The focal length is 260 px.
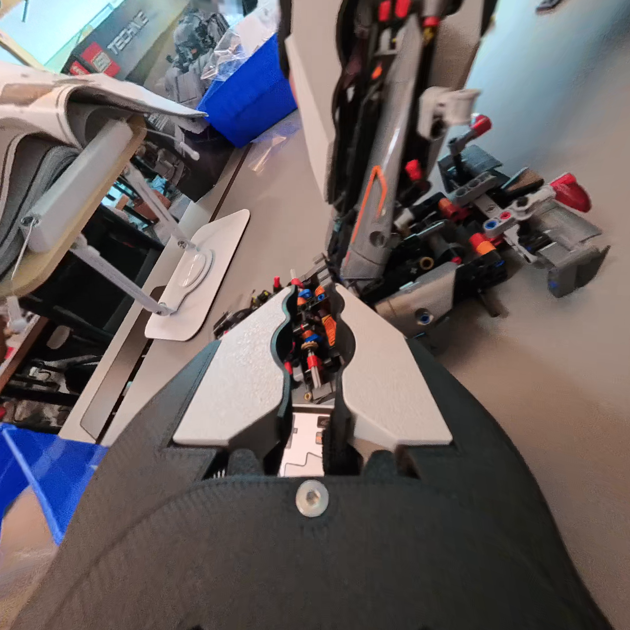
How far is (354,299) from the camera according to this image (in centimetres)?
11.6

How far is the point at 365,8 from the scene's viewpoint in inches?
4.35

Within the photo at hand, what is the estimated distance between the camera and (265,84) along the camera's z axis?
18.33 inches

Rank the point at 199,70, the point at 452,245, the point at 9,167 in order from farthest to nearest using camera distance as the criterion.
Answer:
the point at 199,70 > the point at 9,167 > the point at 452,245

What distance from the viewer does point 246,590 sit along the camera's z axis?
39mm

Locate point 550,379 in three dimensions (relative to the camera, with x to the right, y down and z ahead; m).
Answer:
(0.116, 0.032, 0.130)

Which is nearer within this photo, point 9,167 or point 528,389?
point 528,389

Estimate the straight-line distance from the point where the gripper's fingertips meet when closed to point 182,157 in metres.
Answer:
0.548

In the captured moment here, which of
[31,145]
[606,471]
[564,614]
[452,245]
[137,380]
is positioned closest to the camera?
[564,614]

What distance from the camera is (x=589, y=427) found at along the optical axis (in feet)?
0.381

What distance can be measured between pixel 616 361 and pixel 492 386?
5.0 centimetres

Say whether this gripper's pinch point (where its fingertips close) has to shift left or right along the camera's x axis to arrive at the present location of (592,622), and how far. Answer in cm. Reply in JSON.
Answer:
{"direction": "right", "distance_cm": 4.1}

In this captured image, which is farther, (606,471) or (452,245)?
(452,245)

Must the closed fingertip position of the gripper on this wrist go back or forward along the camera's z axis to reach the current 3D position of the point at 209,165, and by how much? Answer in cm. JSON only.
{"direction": "forward", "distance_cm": 41.6}

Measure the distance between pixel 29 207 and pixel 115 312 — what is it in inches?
39.39

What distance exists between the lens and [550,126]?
190mm

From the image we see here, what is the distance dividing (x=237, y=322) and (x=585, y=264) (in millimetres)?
217

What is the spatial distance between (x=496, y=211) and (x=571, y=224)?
3.9 centimetres

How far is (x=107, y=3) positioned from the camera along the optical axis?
4.667 meters

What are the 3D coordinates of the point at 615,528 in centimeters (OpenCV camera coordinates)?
(11.4, 8.1, 10.1)

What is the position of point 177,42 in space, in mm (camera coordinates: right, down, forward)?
(-270, -535, 518)

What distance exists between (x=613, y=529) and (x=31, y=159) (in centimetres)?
44.8

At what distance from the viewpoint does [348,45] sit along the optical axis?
11.9 centimetres

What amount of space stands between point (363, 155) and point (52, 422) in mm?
3643

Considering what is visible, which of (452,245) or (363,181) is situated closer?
(363,181)

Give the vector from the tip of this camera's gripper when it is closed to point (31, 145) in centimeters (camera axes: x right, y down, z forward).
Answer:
(-25.2, -13.6, 8.3)

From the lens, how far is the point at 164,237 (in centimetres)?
328.9
